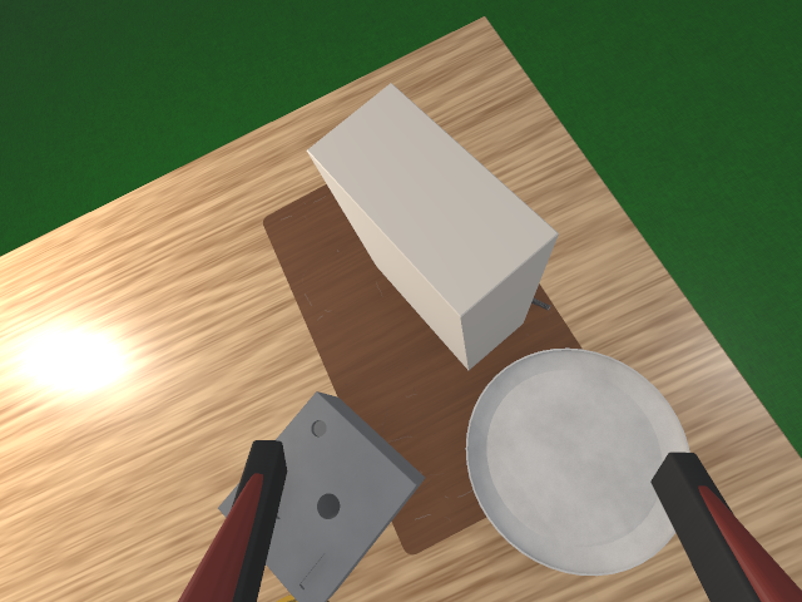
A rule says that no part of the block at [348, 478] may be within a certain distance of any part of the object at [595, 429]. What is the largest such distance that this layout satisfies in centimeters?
4.5
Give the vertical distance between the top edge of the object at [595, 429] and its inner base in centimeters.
1.2
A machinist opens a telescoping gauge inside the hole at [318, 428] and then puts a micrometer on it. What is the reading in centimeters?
1.5
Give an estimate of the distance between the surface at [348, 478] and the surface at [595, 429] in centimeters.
24.9
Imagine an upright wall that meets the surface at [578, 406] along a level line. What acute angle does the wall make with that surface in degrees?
90
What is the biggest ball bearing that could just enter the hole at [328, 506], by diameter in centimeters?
2.2
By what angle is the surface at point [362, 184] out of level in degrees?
0
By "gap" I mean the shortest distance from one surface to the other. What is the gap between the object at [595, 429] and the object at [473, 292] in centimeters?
2.4
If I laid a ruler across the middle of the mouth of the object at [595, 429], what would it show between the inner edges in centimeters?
20.5
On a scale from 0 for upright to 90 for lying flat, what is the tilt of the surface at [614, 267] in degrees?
90
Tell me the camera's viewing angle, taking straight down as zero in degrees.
19
